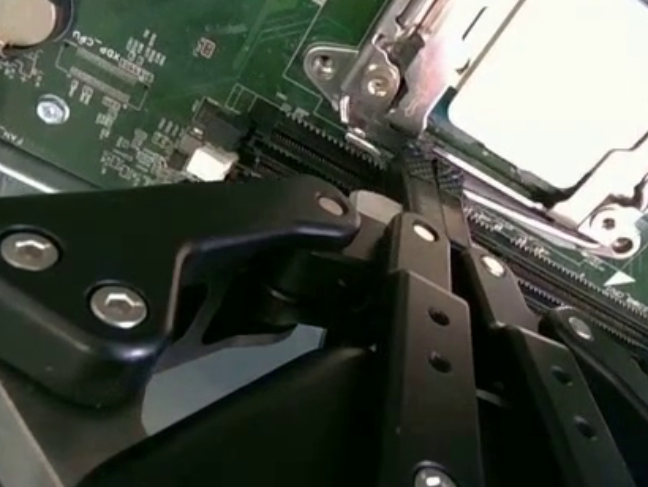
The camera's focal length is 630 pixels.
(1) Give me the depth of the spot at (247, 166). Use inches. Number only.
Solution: 6.2
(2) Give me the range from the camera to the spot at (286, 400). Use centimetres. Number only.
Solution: 7.6
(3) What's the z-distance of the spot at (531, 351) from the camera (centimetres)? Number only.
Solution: 9.2
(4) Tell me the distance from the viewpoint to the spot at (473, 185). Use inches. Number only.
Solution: 6.2
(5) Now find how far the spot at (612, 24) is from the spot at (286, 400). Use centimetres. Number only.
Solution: 10.4
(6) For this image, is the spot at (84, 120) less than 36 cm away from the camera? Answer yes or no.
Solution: Yes
